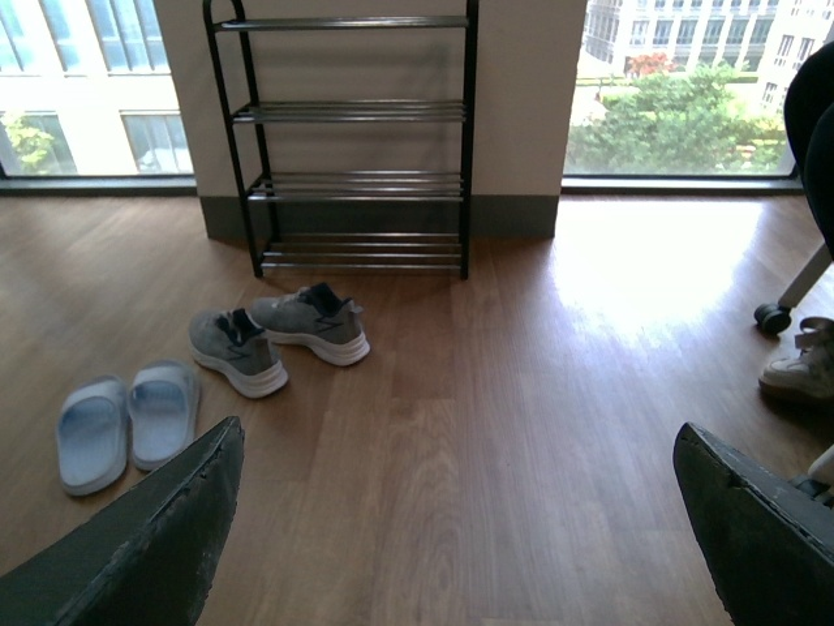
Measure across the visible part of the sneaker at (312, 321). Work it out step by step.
True size ~ 11.7 cm
Edges: (304, 344), (326, 286)
Apparent size = sqrt((326 - 304)**2 + (344 - 286)**2) = 62 px
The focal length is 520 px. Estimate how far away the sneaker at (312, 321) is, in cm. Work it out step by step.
Depth = focal length * true size / apparent size = 520 * 11.7 / 62 = 98.1 cm
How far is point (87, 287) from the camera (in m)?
1.21
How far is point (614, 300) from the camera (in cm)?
116.1
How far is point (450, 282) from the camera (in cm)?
123.7
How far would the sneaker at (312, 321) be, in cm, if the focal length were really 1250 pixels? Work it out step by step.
Depth = focal length * true size / apparent size = 1250 * 11.7 / 62 = 235.9 cm
